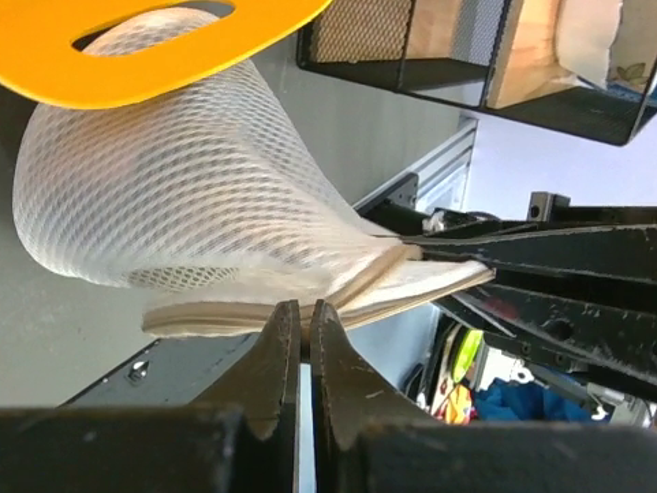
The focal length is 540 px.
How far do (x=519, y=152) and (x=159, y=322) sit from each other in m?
0.785

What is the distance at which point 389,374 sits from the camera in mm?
934

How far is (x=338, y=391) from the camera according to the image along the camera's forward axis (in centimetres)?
8.4

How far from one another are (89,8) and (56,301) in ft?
0.575

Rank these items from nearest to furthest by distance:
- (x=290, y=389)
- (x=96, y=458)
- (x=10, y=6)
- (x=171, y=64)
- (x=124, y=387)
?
(x=96, y=458) < (x=290, y=389) < (x=171, y=64) < (x=10, y=6) < (x=124, y=387)

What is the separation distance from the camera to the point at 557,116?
14.98 inches

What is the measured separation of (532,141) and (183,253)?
2.529ft

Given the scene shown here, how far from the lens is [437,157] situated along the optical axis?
76.9cm

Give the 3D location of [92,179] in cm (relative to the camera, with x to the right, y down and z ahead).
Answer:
(-9.1, -2.6, 20.1)

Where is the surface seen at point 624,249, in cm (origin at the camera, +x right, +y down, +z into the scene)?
(10.2, 0.1, 18.8)

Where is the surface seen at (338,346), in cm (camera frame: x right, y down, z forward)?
(0.2, 2.0, 10.7)

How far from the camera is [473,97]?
41.6 cm

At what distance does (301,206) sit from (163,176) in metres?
0.053

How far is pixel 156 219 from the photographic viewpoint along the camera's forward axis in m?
0.192

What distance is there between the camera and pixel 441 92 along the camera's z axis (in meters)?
0.405

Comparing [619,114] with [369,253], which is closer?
[369,253]

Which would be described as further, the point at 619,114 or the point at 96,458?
the point at 619,114

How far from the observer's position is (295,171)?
205mm

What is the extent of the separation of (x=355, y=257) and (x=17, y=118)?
0.198m

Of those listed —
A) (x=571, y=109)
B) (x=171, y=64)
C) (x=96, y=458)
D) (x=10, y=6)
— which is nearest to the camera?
(x=96, y=458)

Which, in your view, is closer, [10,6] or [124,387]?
[10,6]

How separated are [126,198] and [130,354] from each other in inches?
8.87

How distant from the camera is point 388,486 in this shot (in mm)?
32
